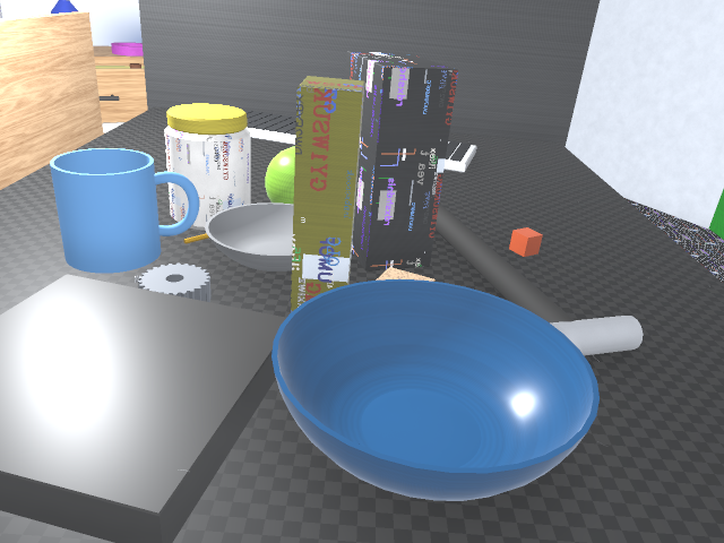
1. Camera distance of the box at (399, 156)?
49.9 centimeters
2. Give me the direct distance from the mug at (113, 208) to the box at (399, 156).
24.2 centimeters
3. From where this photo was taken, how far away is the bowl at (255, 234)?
57.6 centimeters
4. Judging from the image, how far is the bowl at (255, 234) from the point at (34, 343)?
25.4 centimeters
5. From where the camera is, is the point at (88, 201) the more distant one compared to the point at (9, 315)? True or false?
true
